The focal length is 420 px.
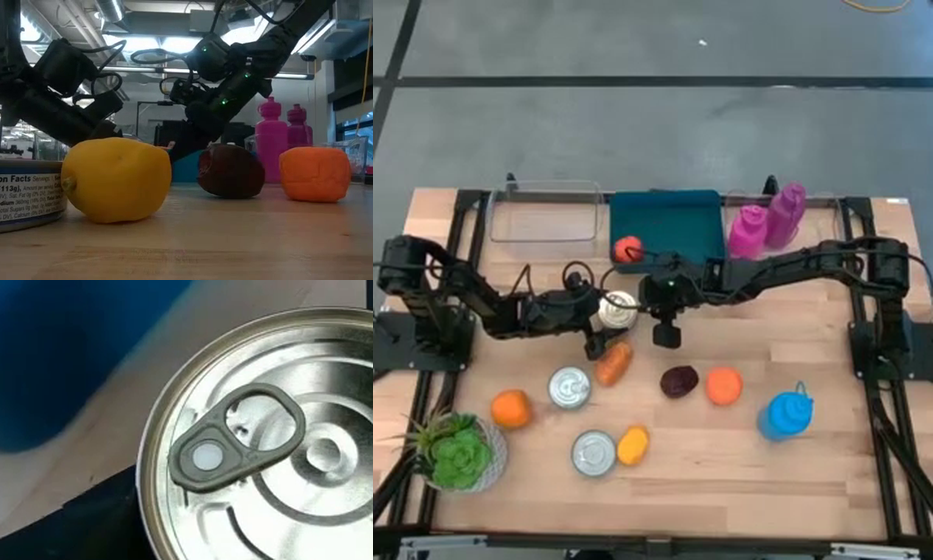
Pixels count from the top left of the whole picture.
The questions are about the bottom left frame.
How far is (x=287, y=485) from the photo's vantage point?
0.081 metres

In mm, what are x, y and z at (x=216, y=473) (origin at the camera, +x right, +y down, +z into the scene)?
(6, 10, 83)

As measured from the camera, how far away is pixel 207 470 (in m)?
0.083

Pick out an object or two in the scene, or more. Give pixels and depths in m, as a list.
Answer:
- can (338, 475): 0.080 m
- blue bin (52, 306): 0.153 m

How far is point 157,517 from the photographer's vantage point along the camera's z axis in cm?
8.2

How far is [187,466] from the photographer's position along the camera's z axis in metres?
0.084

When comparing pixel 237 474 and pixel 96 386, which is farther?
pixel 96 386

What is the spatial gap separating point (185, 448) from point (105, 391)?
0.359ft

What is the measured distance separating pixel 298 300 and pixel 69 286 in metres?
0.108

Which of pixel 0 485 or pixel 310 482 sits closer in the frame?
pixel 310 482

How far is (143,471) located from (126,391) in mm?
104

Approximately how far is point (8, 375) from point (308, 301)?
0.136m

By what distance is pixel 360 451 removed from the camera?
0.266 feet

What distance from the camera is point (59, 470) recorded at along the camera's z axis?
0.164 m

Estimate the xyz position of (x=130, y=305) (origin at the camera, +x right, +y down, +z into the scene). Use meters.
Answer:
(-0.023, -0.050, 0.190)

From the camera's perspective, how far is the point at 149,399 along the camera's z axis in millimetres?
182

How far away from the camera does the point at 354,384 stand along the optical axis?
88mm

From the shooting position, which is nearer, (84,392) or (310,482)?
(310,482)
